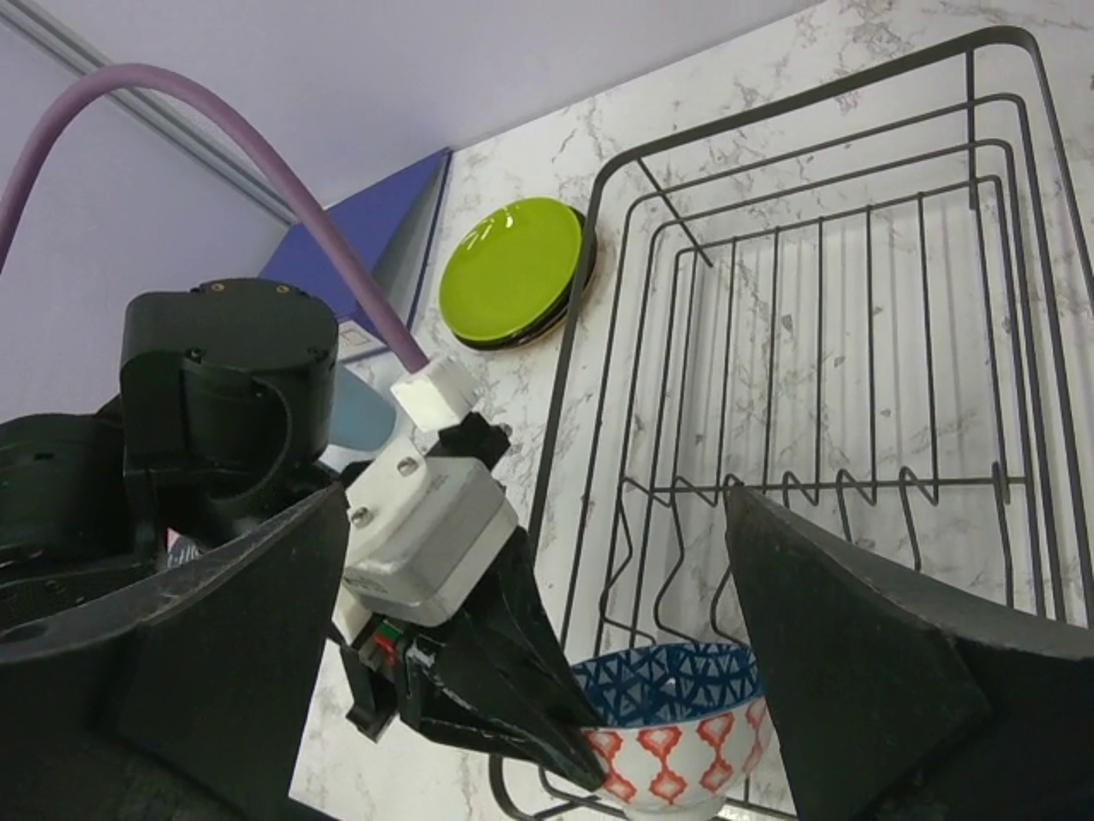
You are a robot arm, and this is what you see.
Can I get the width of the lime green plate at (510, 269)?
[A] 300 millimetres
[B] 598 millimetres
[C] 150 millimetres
C
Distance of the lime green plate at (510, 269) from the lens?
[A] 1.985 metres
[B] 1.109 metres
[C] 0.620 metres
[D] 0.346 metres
C
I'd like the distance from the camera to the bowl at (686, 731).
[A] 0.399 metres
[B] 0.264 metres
B
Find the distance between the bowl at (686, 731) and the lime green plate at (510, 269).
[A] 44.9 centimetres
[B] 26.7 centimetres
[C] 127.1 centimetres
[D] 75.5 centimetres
A
